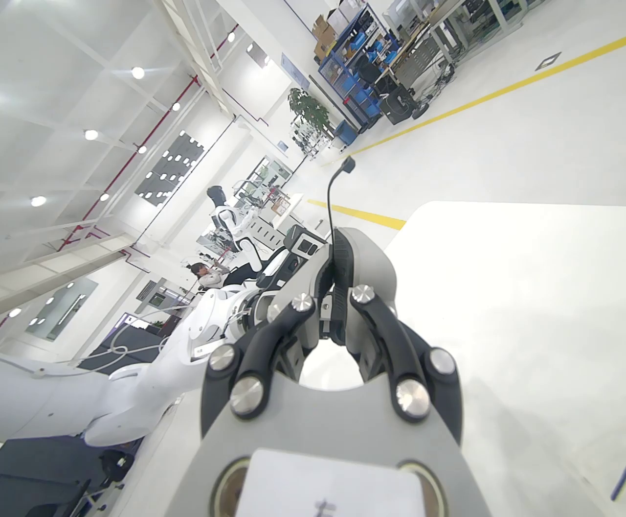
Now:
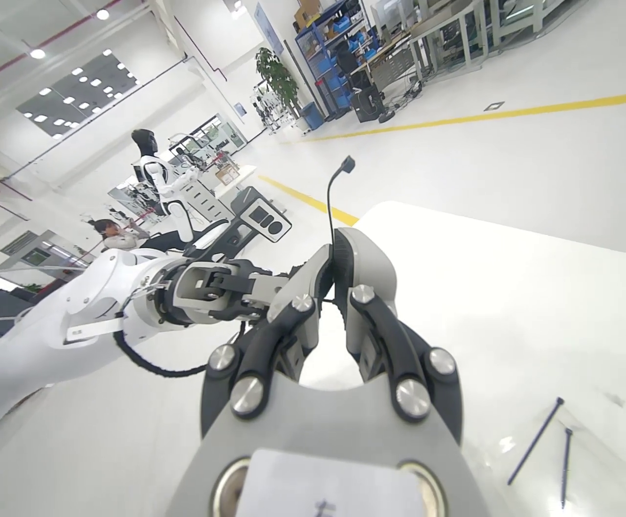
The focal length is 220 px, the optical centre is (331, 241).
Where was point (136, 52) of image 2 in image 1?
[200, 126]
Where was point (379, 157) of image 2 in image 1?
[419, 154]
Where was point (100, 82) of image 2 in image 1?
[180, 157]
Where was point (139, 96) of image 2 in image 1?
[207, 159]
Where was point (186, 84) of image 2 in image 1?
[238, 140]
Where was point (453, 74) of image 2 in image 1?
[488, 43]
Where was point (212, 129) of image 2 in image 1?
[263, 169]
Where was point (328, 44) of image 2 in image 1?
[348, 63]
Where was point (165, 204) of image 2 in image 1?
[237, 242]
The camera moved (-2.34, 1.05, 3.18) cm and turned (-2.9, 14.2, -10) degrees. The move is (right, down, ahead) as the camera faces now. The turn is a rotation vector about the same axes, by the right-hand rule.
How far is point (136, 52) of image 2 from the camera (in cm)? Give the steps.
Same point in image 1: (200, 126)
Lens distortion: small
Corrected for the turn = (200, 126) rotated by (2.9, -14.2, 10) degrees = (136, 54)
Shift in y = 54 - 52 = 2 px, too small to triangulate
Depth by eye ≈ 504.6 cm
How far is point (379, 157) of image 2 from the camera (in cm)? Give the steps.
Same point in image 1: (419, 154)
Lens distortion: small
Corrected for the turn = (419, 154) rotated by (2.9, -14.2, 10) degrees = (375, 159)
Shift in x = 375 - 379 = -4 px, too small to triangulate
Depth by eye ≈ 255.2 cm
